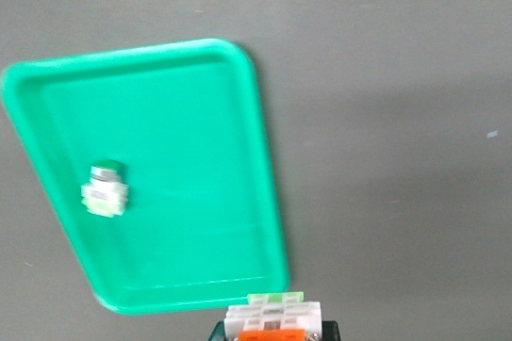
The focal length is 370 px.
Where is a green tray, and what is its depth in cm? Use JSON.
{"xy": [171, 111], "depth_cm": 40.9}
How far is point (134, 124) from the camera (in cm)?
41.6
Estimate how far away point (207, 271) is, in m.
0.512
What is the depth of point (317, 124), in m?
0.418
